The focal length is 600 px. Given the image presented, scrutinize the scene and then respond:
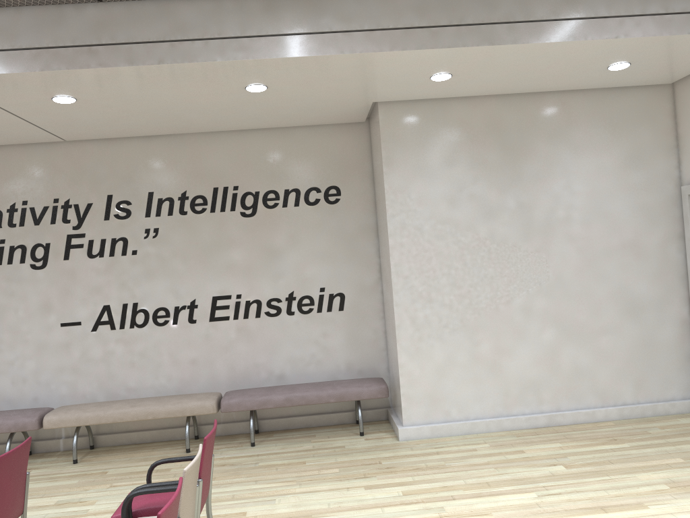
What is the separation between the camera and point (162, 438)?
6839 millimetres

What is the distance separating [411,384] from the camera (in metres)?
6.22

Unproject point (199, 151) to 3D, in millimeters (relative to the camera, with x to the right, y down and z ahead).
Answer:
(-1695, -1255, 6945)

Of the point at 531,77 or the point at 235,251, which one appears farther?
the point at 235,251

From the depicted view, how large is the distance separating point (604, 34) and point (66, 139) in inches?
220

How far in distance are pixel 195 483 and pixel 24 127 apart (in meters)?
4.49

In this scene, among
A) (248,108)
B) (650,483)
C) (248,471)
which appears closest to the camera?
(650,483)

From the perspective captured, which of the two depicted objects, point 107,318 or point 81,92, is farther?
point 107,318

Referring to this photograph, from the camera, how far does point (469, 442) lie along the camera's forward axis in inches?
233

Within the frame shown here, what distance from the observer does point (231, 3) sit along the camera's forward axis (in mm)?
4608

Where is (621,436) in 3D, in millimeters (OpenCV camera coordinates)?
(2664, 1704, 5754)

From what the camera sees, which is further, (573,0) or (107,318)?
(107,318)

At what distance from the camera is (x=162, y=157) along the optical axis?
6.92 metres

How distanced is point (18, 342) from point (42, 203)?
1613mm

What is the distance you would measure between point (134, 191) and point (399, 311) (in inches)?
132

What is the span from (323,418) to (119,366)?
7.96 feet

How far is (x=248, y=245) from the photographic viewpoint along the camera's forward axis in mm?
6971

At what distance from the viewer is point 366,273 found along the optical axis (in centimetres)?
705

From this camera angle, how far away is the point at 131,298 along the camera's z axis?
22.6 ft

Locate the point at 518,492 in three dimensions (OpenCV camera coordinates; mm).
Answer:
(1344, 1805, 4630)

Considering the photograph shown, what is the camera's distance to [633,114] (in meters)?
6.39

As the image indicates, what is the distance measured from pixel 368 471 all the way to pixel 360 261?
2527 millimetres

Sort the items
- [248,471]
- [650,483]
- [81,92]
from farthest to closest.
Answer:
[248,471] → [81,92] → [650,483]
